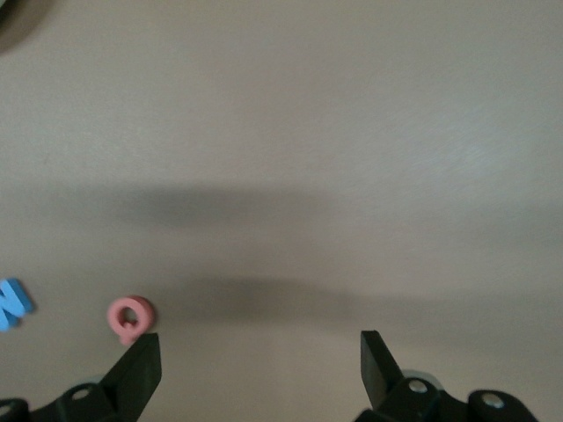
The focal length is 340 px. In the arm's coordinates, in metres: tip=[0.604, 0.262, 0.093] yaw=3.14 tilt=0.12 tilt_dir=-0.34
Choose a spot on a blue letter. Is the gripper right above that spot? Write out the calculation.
Blue letter: pixel (16, 305)
Going straight down, the gripper lands at: (282, 281)
Error right in the picture ≈ -0.214 m
Error up in the picture ≈ -0.021 m
Picture right, in the arm's axes = (cos(yaw), sin(yaw)) = (cos(3.14), sin(3.14)) = (-1.000, 0.002)
Picture up, in the arm's axes = (-sin(yaw), cos(yaw)) = (-0.002, -1.000)
Move = error right · picture right + error up · picture up = -0.214 · (-1.000, 0.002) + (-0.021) · (-0.002, -1.000) = (0.214, 0.021) m
New position = tip + move = (0.604, 0.262) + (0.214, 0.021) = (0.818, 0.283) m
Distance to move = √(0.214² + 0.021²) = 0.215 m
Lined up (within 0.02 m)? 0.215 ≥ 0.02, so no
